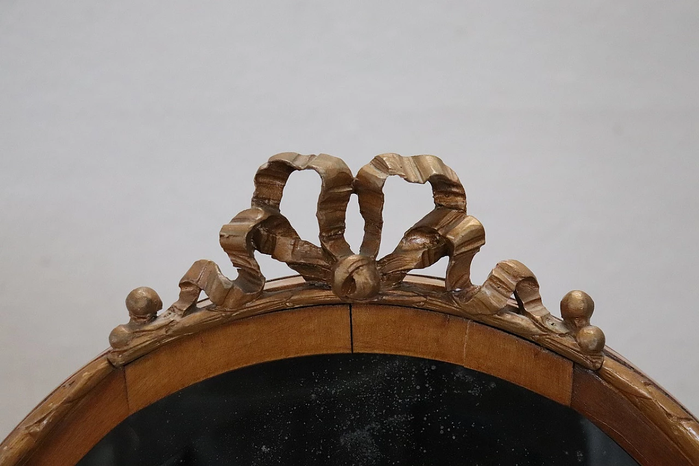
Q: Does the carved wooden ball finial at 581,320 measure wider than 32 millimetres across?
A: No.
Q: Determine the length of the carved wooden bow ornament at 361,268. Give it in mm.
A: 278 millimetres.
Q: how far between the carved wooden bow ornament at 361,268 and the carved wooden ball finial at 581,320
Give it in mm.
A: 137 millimetres.
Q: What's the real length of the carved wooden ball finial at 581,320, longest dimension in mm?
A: 40 millimetres.
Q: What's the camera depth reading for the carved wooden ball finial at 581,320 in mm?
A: 793 millimetres.
